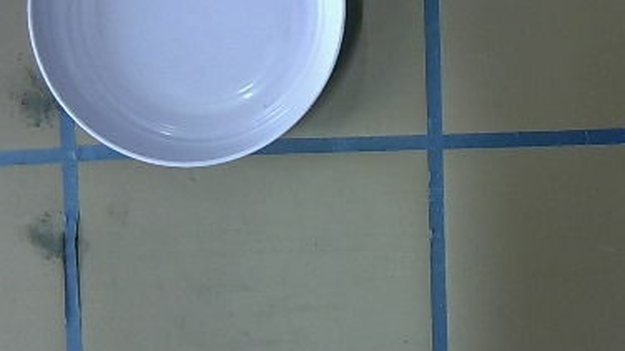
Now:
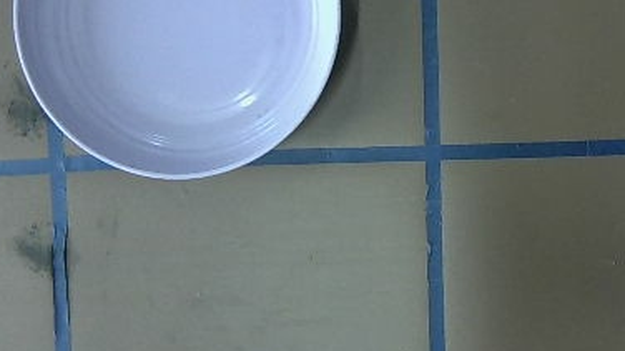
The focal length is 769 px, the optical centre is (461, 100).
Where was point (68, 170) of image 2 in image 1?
[80, 159]
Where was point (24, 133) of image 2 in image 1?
[36, 124]
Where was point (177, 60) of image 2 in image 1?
[186, 52]
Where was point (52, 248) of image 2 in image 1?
[63, 236]
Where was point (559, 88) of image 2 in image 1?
[558, 79]
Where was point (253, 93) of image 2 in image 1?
[260, 84]
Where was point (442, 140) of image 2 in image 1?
[445, 130]
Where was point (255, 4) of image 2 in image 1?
out of view
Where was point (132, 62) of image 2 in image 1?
[142, 54]
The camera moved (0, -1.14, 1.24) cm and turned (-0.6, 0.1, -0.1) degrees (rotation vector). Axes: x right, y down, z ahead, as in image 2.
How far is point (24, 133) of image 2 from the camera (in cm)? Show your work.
Same point in image 1: (36, 124)
Lens distortion: small
Corrected for the turn = (36, 124) rotated by (0.6, -0.1, 0.1) degrees = (34, 115)
Disparity in y = 115 - 133 = -18 px
Pixels from centre = 115 - 100 = 15 px
Depth = (focal length * move down - pixels from centre * move ahead) / disparity = (769 * (-1.14) - 15 * 1.24) / (-18) = (-876.66 - 18.6) / (-18) = -895.26 / (-18) = 49.7 cm
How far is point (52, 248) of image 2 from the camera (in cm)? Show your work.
Same point in image 1: (63, 236)
Lens distortion: small
Corrected for the turn = (63, 236) rotated by (0.6, -0.1, 0.1) degrees = (62, 227)
Disparity in y = 227 - 248 = -21 px
Pixels from centre = 227 - 100 = 127 px
Depth = (focal length * move down - pixels from centre * move ahead) / disparity = (769 * (-1.14) - 127 * 1.24) / (-21) = (-876.66 - 157.48) / (-21) = -1034.14 / (-21) = 49.2 cm
